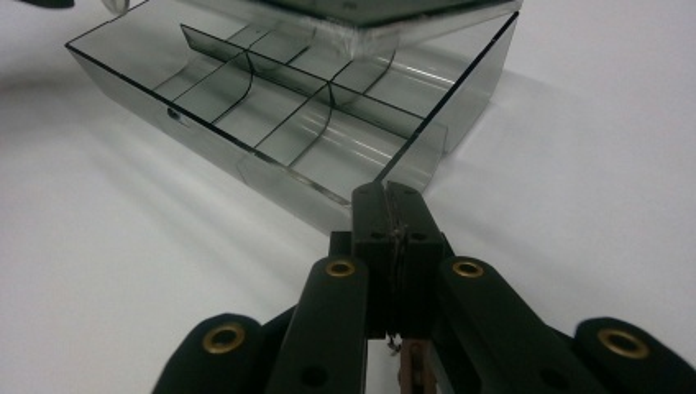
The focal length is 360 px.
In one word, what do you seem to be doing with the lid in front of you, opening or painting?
Opening
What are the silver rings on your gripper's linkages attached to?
The rings are actually brass-coloured, and they are set into the black linkages.
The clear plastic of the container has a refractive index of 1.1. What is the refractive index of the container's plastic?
The container's plastic has a refractive index of 1.1.
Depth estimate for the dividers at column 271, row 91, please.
20.5 cm.
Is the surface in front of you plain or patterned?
The surface is plain, with no pattern on it.
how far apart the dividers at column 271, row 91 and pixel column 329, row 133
4.9 cm.
